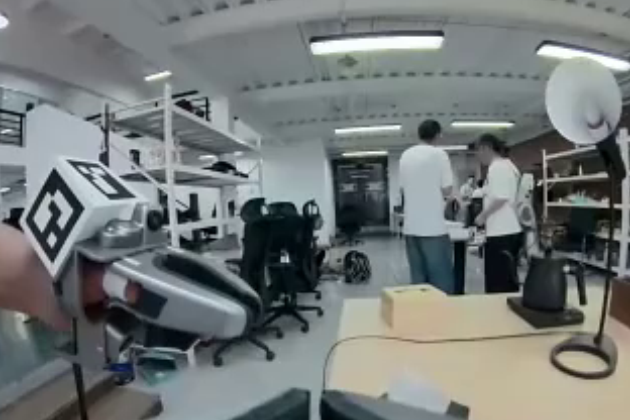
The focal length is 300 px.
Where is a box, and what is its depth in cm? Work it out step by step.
Location: (414, 311)
Opposite edges: (382, 310), (449, 310)
Apparent size = 449 - 382 = 67 px
Real size ≈ 19.0 cm
Distance = focal length * real size / apparent size = 300 * 19.0 / 67 = 85.1 cm
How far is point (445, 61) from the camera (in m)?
3.416
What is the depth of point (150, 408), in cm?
140.2
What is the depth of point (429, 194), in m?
2.235
